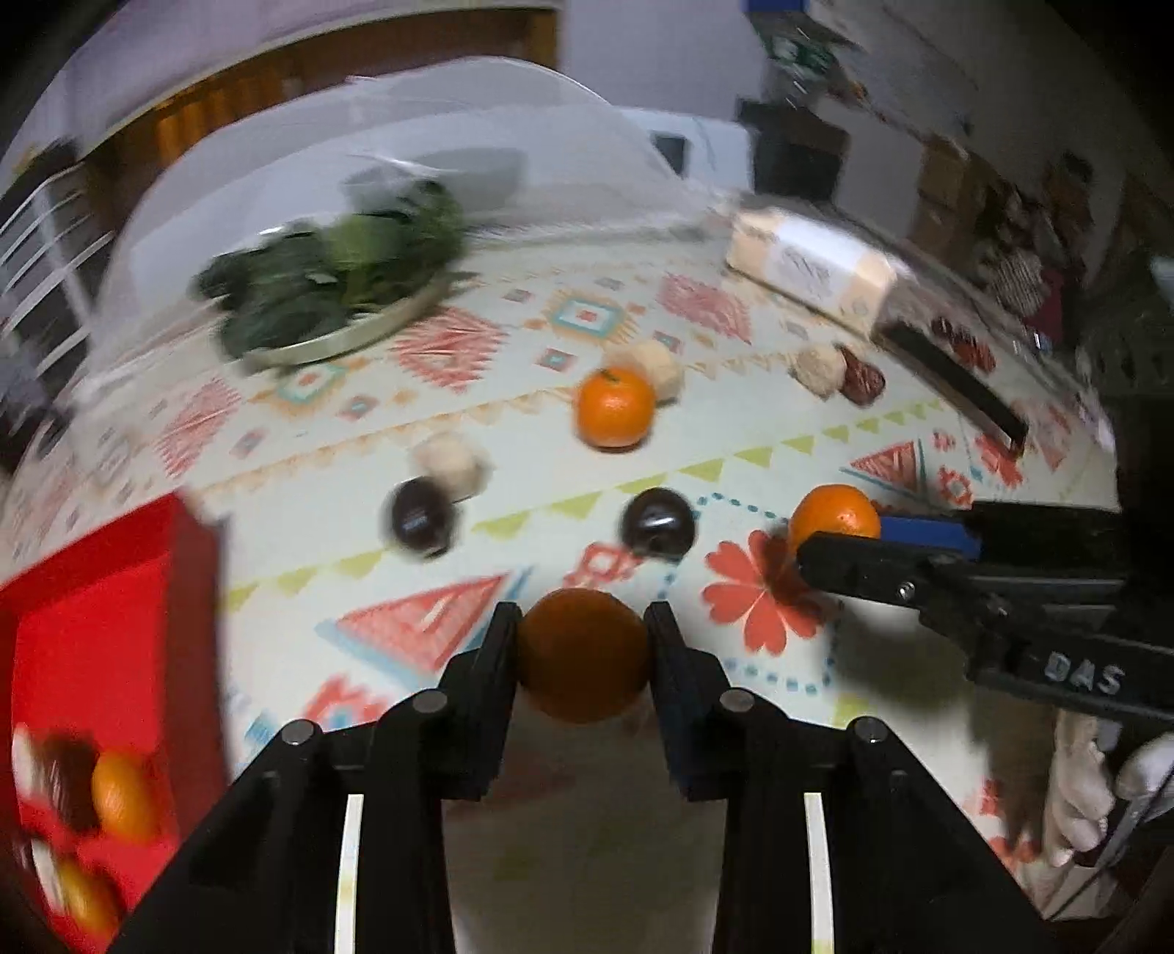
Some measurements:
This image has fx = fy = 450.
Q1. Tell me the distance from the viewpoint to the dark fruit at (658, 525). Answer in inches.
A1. 6.2

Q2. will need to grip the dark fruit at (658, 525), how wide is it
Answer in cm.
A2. 2.7

